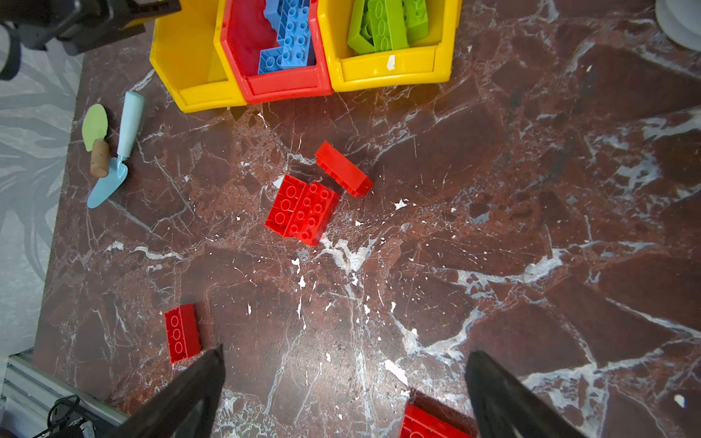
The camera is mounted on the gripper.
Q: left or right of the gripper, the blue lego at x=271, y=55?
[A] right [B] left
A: B
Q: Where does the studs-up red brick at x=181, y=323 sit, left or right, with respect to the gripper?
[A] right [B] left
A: B
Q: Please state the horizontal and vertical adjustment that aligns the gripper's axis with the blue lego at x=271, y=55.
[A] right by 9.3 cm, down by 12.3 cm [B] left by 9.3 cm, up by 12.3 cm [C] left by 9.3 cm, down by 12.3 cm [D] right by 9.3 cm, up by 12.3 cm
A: B
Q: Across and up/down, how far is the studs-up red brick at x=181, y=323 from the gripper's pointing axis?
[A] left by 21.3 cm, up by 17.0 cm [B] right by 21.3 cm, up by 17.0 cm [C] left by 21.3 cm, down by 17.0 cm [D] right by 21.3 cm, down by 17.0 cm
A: C
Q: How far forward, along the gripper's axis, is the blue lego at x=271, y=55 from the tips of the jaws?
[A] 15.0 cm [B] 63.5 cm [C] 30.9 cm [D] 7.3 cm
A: C
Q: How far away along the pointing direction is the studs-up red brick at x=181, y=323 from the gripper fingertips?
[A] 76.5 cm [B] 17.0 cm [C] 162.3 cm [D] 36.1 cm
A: B
